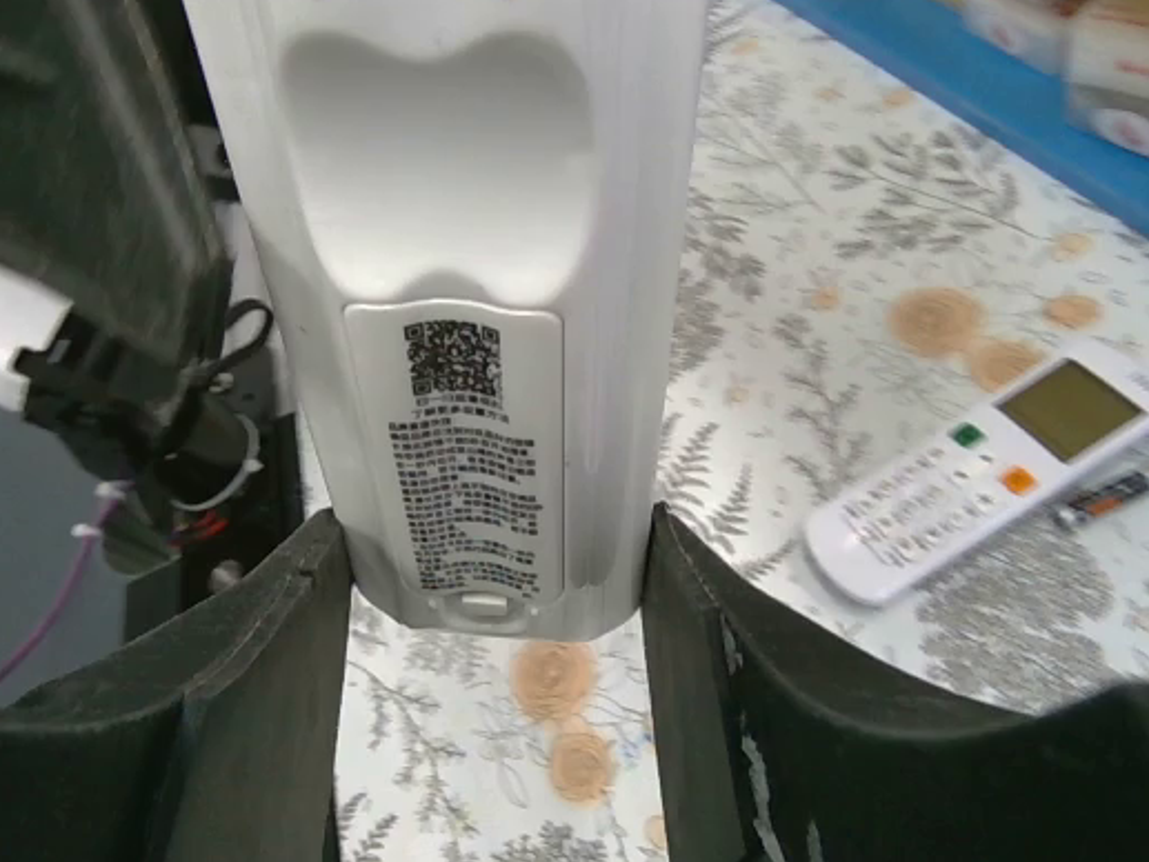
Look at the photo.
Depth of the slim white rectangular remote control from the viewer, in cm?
33.2 centimeters.
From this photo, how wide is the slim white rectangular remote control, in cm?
4.3 centimeters.
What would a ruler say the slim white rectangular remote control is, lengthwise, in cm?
14.5 centimeters.
